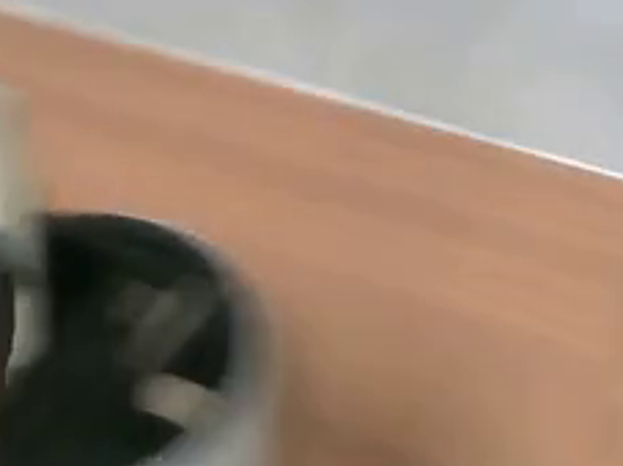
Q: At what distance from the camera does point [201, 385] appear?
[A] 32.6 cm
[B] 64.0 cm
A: [A] 32.6 cm
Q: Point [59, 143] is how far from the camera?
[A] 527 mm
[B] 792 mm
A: [B] 792 mm
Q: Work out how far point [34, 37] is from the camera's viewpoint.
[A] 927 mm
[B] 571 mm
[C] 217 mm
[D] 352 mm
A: [A] 927 mm
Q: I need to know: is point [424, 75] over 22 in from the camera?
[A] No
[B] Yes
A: [B] Yes
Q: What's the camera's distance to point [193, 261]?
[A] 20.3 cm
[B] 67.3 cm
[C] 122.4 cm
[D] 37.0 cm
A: [D] 37.0 cm
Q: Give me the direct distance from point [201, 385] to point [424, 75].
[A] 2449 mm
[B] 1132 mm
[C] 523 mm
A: [C] 523 mm
